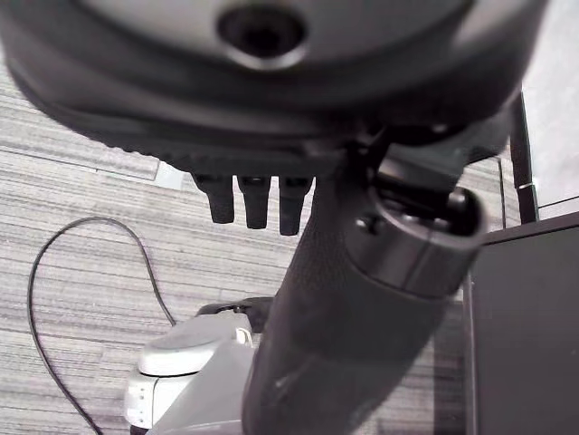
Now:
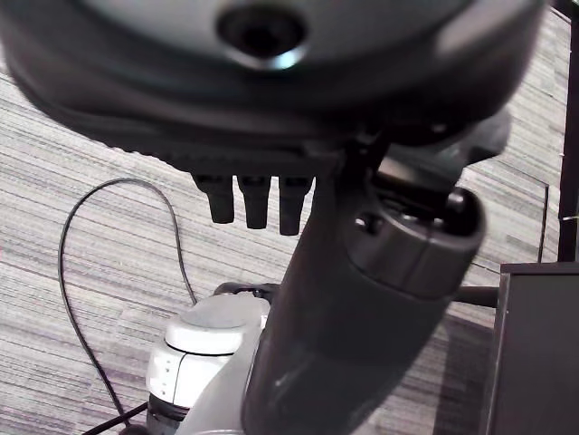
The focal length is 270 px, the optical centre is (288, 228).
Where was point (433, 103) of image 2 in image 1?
on the gripper
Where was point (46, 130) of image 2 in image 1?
hidden
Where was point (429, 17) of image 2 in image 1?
on the gripper
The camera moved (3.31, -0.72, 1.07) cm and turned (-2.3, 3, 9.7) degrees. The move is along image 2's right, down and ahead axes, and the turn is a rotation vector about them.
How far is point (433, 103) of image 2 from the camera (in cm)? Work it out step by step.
In image 1: it moves with the camera, so can't triangulate
Estimated depth: about 4.4 cm
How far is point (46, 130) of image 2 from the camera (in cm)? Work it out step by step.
In image 1: hidden, so can't triangulate
Estimated depth: about 85.6 cm
